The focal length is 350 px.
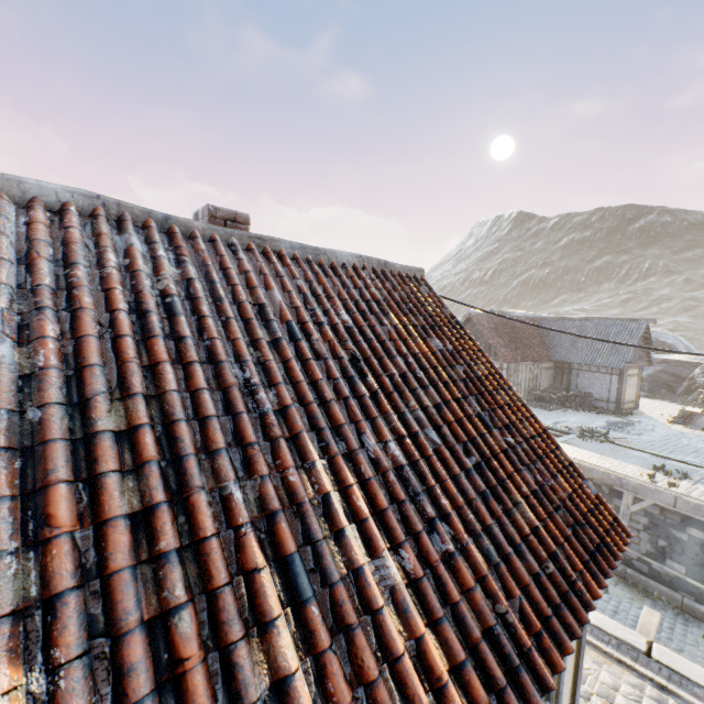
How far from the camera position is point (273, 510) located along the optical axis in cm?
198

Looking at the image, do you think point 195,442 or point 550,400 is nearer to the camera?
point 195,442

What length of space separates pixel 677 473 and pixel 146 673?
58.9 ft

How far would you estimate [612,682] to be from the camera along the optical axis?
17.1 ft

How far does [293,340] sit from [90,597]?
206 cm

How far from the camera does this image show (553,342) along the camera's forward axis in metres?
25.8

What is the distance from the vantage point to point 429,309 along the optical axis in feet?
16.3

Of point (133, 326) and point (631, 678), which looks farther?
point (631, 678)

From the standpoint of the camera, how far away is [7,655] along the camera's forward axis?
1197 millimetres

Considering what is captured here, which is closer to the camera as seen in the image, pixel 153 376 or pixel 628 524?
pixel 153 376

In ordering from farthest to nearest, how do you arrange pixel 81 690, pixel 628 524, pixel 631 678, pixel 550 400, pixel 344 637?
pixel 550 400 > pixel 628 524 > pixel 631 678 > pixel 344 637 > pixel 81 690

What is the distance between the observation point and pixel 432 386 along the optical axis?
379 centimetres

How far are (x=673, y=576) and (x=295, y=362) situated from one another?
15277mm

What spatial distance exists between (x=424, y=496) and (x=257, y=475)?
1272 mm

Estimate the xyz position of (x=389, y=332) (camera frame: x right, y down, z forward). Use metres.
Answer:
(0.43, -0.22, 4.00)

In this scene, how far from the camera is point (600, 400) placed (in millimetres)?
23156

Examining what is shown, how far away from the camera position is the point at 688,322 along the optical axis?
198 ft

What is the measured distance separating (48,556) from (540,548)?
10.7 feet

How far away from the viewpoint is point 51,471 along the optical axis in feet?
5.16

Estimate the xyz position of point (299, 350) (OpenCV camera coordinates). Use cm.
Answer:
(-45, -1, 302)

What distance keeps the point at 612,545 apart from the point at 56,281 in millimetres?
5196

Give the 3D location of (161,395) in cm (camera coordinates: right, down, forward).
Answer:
(-114, 26, 210)

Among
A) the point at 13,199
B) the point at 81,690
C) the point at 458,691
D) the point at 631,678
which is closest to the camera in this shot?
the point at 81,690
